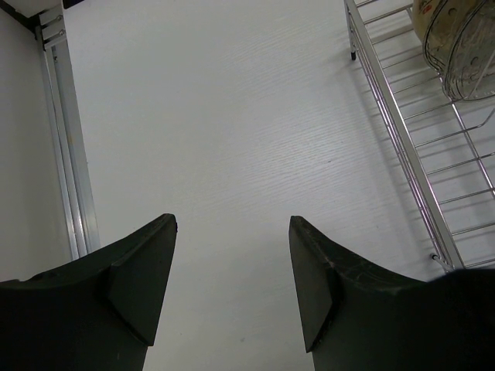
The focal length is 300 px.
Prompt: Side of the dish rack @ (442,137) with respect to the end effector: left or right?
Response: right

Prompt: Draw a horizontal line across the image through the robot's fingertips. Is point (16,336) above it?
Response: no

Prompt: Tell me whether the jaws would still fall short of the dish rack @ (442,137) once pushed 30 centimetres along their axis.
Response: no

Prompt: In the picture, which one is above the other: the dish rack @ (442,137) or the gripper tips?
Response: the dish rack @ (442,137)

